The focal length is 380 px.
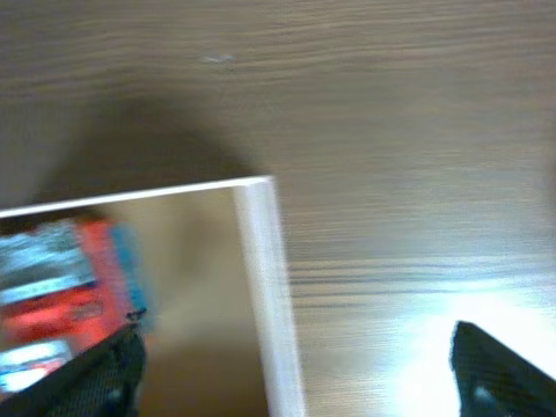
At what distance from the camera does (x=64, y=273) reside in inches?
8.65

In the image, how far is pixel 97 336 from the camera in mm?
227

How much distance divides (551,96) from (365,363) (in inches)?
9.42

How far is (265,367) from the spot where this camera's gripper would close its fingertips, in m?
0.21

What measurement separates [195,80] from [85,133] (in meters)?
0.09

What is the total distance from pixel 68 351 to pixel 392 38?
0.937 feet

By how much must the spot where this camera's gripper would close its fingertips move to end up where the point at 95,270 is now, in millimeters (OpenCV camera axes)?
(-113, 3, 136)

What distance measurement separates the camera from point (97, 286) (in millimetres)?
230

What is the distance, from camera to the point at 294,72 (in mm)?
267

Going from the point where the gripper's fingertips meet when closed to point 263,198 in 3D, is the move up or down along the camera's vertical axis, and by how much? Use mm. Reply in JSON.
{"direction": "up", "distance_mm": 42}

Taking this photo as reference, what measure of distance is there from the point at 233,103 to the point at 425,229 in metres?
0.17

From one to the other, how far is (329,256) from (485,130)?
0.479ft

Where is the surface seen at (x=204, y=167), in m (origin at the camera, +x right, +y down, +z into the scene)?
(-0.053, -0.030, 0.275)

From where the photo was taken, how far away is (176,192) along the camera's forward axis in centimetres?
27.4

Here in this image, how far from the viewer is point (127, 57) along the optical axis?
10.61 inches

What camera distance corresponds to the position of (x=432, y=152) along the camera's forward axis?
269 millimetres

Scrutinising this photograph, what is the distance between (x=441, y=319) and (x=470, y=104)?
160 millimetres

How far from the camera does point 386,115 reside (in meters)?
0.27

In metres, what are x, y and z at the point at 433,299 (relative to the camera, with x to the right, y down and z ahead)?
(0.118, 0.068, 0.279)

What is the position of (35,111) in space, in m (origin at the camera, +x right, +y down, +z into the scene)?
(-0.176, -0.070, 0.275)

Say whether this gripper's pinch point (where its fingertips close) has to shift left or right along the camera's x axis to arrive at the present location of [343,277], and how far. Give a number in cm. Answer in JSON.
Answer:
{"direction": "right", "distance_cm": 4.7}

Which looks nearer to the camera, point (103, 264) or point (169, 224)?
point (103, 264)

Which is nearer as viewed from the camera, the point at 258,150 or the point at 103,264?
the point at 103,264

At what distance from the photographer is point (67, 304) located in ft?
0.72
